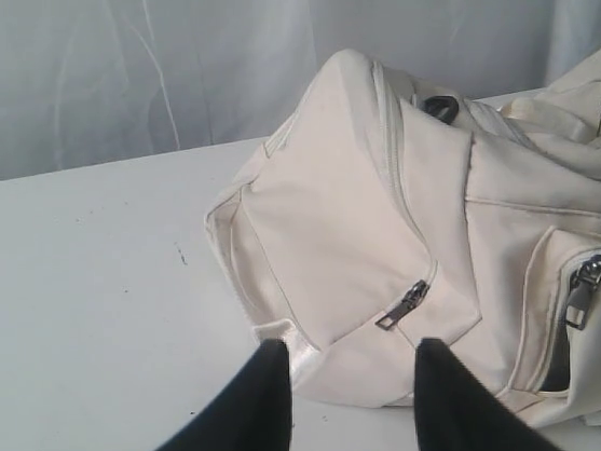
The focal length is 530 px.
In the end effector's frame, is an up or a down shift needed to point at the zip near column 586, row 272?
Move the gripper down.
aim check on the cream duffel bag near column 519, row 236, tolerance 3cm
no
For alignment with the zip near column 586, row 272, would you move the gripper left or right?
Right.
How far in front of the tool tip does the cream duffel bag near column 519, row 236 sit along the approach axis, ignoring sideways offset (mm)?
Still 133mm.
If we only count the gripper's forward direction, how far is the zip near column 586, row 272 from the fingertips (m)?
The zip near column 586, row 272: 0.113m.
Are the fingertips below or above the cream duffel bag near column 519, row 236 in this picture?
The fingertips appear below the cream duffel bag near column 519, row 236 in the picture.
